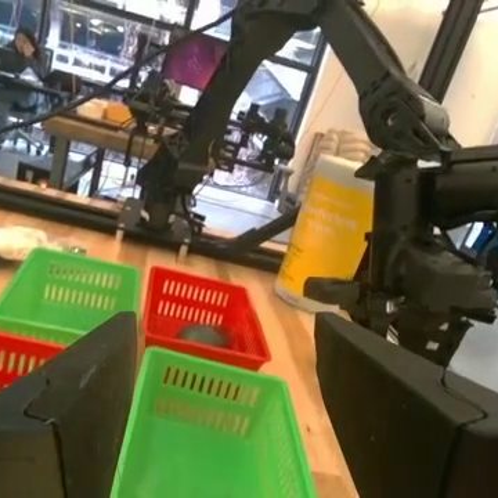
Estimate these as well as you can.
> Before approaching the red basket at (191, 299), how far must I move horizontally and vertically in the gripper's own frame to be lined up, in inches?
Left 0.5 inches, down 6.7 inches
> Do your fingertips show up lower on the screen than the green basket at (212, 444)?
No
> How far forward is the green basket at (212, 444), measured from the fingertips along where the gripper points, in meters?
0.178 meters
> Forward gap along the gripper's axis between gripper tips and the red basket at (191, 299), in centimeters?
37.0 centimeters
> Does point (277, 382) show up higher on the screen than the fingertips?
No
